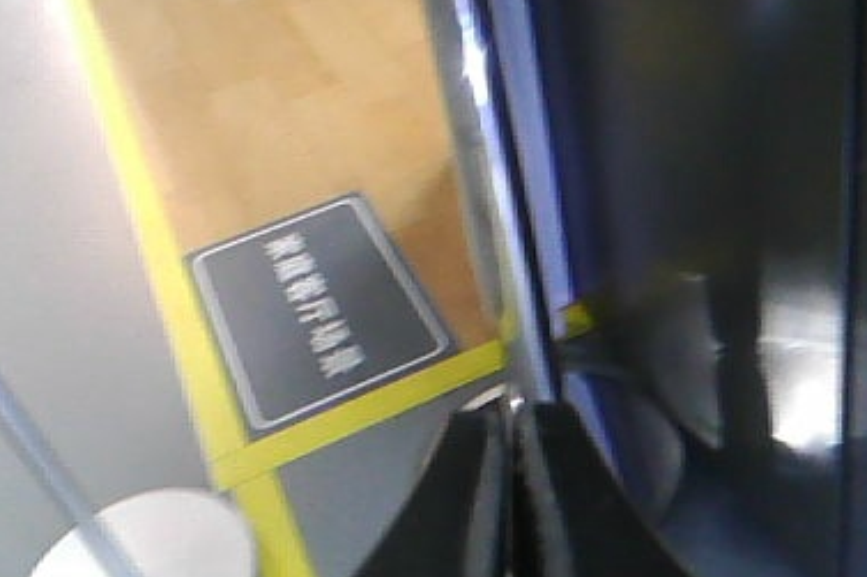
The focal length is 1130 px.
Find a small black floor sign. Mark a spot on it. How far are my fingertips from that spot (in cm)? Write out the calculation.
Where the fingertips would meet: pixel (506, 481), depth: about 12.0 cm
Small black floor sign: pixel (318, 309), depth: about 166.2 cm
Ahead = object depth - fingertip depth = 166.2 - 12.0 = 154.2 cm
Right of the fingertips: about -27.1 cm
Down from the fingertips: about 13.3 cm
Total distance = sqrt(ahead^2 + right^2 + down^2) = sqrt(154.2^2 + (-27.1)^2 + 13.3^2) = 157.1 cm
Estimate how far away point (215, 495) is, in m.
1.418
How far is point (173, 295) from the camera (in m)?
1.740
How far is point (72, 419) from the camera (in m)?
1.569
